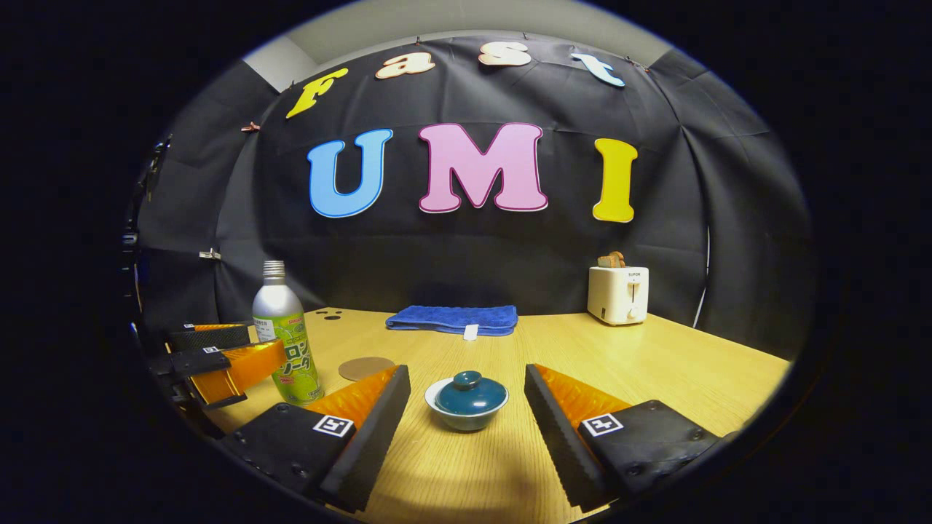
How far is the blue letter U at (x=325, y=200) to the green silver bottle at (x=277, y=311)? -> Roughly 62.5 cm
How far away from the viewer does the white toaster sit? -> Roughly 51.2 cm
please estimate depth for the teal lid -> Roughly 18.4 cm
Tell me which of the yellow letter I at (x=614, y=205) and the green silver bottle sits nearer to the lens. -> The green silver bottle
